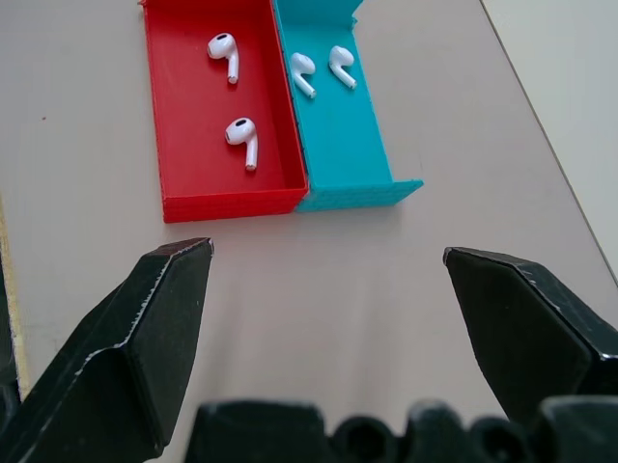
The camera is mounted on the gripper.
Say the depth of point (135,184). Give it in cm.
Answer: 20.3 centimetres.
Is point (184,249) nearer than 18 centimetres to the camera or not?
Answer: Yes.
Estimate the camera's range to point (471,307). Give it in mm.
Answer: 90 millimetres.
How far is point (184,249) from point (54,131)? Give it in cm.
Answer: 16.7 centimetres.
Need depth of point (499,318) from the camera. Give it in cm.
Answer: 7.9 centimetres.
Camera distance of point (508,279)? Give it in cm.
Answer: 7.4 centimetres.
